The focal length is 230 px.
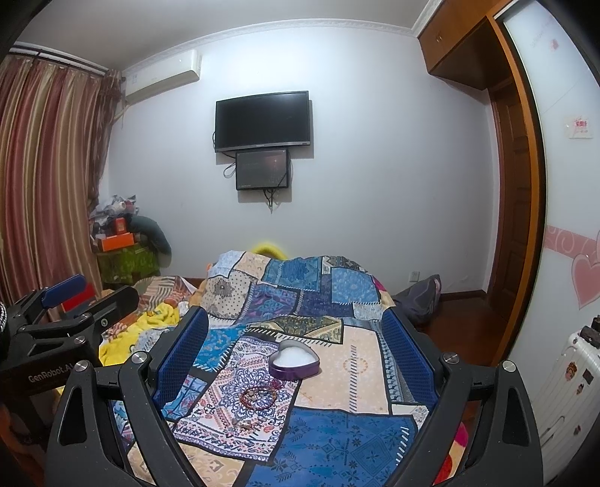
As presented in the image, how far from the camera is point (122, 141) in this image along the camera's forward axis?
1.71m

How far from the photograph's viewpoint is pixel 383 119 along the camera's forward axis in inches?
58.09

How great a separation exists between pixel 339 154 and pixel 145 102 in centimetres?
193.8

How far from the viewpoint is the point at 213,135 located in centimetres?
163.5

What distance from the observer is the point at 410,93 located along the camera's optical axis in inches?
54.60

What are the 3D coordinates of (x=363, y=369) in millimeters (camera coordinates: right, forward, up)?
(148, 420, -253)

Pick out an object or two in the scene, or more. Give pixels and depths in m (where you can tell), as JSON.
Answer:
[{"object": "red bead bracelet", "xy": [259, 397]}, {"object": "purple heart-shaped tin", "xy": [295, 363], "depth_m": 0.423}]

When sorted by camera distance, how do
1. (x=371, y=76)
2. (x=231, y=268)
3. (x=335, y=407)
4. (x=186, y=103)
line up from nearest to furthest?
1. (x=335, y=407)
2. (x=231, y=268)
3. (x=371, y=76)
4. (x=186, y=103)

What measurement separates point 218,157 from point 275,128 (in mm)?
507

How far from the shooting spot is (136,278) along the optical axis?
1.36 metres

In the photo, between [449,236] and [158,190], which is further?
[158,190]

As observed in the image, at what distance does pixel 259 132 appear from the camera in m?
1.53

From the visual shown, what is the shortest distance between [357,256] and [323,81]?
4.630 ft

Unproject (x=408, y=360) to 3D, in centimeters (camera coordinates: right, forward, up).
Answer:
(5.5, 9.2, -5.4)

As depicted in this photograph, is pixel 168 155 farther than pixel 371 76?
Yes

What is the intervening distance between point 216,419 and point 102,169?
2545 millimetres

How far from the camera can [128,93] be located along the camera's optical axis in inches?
57.22

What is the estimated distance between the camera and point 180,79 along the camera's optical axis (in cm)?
146.8
